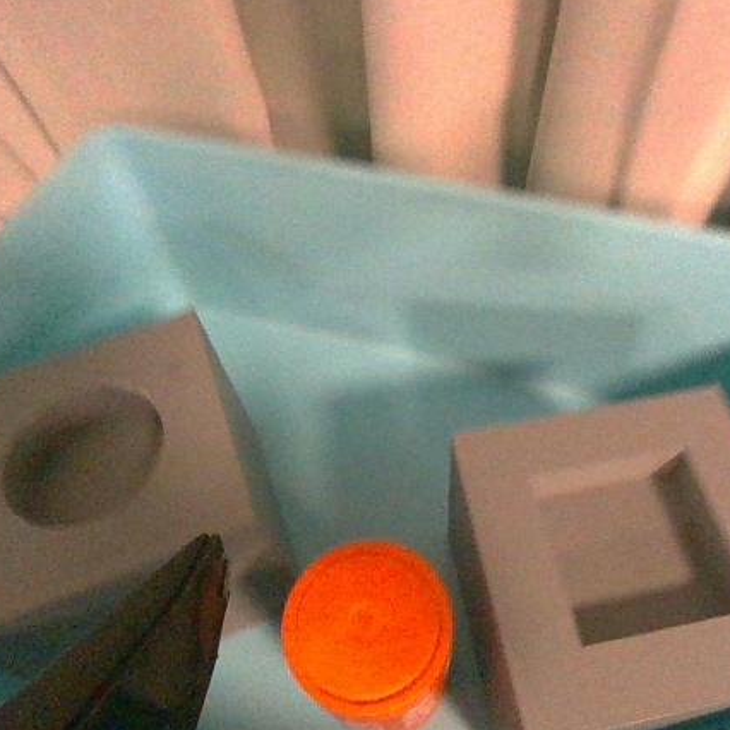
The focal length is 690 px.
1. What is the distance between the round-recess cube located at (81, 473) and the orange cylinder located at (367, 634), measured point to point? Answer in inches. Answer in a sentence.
The Euclidean distance from the round-recess cube located at (81, 473) to the orange cylinder located at (367, 634) measures 4.4 inches.
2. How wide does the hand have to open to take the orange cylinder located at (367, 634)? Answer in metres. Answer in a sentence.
In reality, the orange cylinder located at (367, 634) is 0.046 metres wide.
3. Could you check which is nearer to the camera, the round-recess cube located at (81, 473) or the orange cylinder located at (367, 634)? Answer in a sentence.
Of the orange cylinder located at (367, 634) and the round-recess cube located at (81, 473), the one nearer the lens is the orange cylinder.
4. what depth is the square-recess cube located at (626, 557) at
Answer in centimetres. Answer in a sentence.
In camera coordinates, the square-recess cube located at (626, 557) has a depth of 19.6 centimetres.
